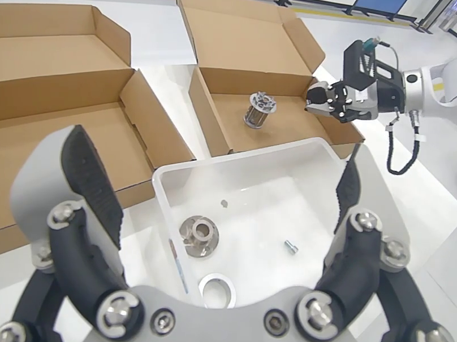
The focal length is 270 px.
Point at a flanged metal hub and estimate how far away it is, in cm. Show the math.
Position in the image: (200, 235)
Opposite edges: (193, 216), (207, 256)
Span in pixels = √((207 - 193)² + (256 - 216)²) = 42 px
Physical span ≈ 5.7 cm
Distance = focal length × physical span / span in pixels = 270 × 5.7 / 42 = 36.6 cm
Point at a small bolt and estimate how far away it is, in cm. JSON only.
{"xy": [289, 246], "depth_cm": 41.4}
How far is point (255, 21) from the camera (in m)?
0.705
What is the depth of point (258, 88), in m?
0.628
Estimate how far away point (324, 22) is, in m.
2.862
